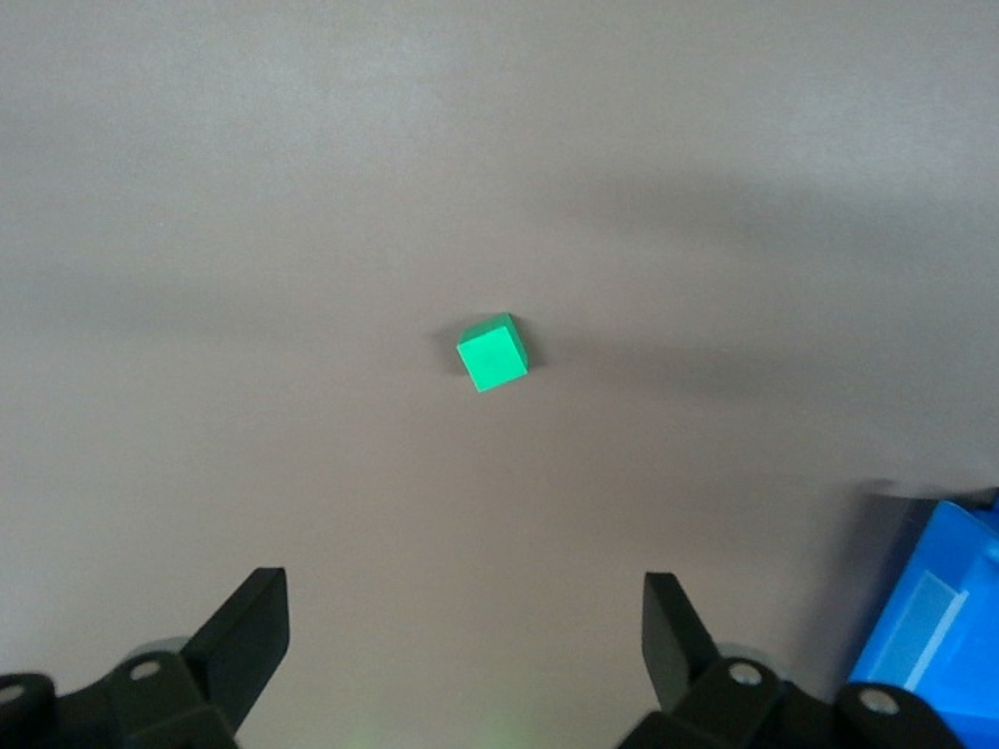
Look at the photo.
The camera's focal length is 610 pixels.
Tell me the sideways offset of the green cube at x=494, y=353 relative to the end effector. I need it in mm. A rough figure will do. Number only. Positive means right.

4

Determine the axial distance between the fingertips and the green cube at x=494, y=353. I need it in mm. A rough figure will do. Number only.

219

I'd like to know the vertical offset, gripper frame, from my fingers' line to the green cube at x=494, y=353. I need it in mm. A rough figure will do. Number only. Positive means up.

61

